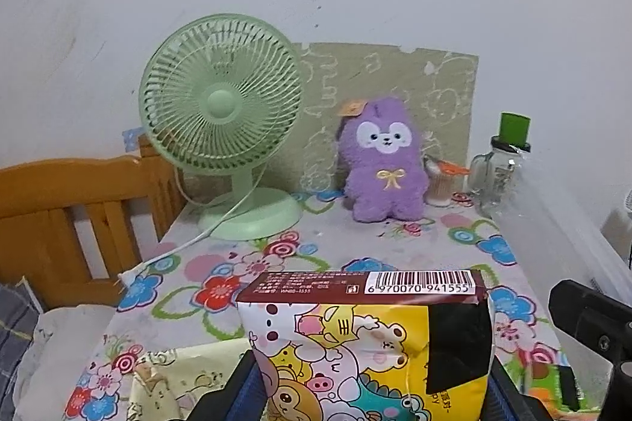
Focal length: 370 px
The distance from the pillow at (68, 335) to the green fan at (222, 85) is 45.5 cm.
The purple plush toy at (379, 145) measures 12.0 cm across.
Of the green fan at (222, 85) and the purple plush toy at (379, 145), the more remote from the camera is the purple plush toy.
